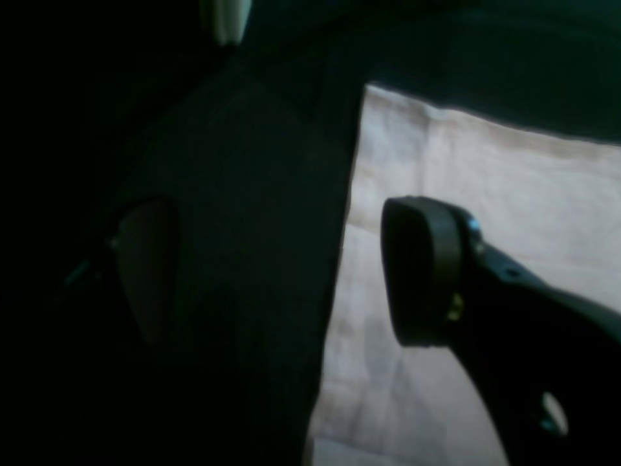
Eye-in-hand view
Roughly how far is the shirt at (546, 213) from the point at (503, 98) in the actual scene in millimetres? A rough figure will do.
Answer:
101
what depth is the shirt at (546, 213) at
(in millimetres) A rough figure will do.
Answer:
285
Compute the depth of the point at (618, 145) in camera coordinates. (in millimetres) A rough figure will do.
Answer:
304
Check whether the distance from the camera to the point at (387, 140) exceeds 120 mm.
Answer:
Yes.
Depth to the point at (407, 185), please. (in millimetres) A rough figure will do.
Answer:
279
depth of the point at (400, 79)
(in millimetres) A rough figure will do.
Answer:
296
